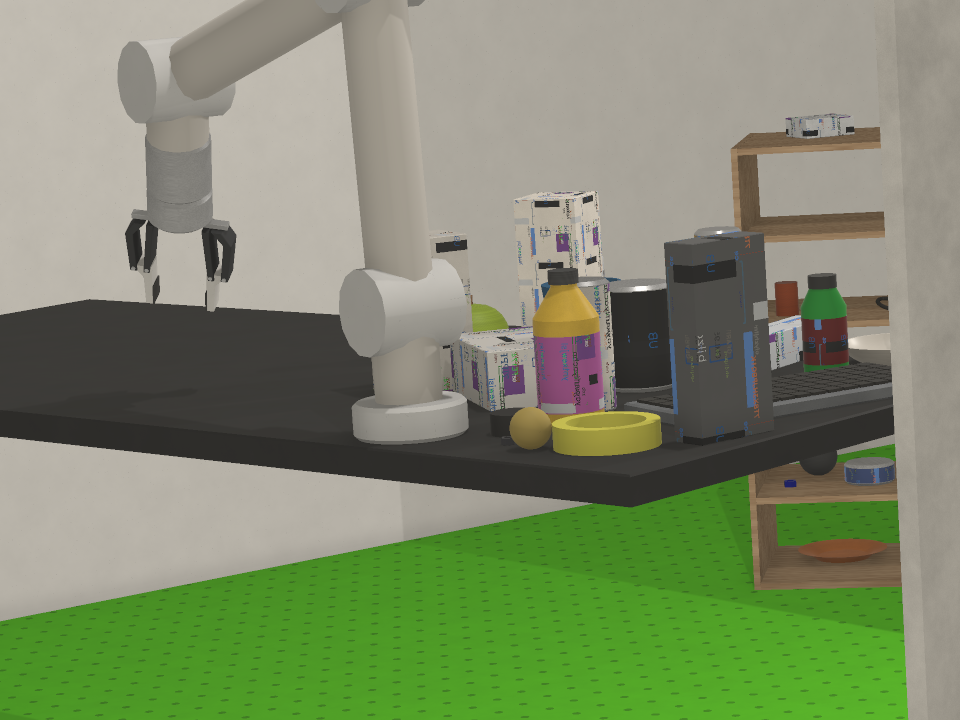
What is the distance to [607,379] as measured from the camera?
10.431 feet

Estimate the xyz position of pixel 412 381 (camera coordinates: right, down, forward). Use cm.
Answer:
(-6.5, 2.1, 310.1)

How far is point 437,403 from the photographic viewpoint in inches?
122.06

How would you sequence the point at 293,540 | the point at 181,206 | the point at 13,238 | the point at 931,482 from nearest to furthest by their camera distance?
1. the point at 931,482
2. the point at 181,206
3. the point at 13,238
4. the point at 293,540

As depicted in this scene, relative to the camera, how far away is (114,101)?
5.567 m

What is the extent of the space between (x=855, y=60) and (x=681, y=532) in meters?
1.175

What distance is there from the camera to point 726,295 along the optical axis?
2.977 metres

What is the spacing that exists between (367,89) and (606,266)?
10.312 feet

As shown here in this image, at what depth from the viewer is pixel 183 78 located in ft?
10.758

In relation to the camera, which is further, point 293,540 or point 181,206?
point 293,540

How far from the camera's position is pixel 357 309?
310.4 cm

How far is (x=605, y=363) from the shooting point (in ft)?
10.420

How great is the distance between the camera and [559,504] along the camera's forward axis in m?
6.177

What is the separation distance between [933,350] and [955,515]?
0.143m

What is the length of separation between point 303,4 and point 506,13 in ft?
9.565

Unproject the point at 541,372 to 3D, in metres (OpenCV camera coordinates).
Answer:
(0.060, 0.012, 3.116)

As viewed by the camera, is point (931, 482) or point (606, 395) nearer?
point (931, 482)
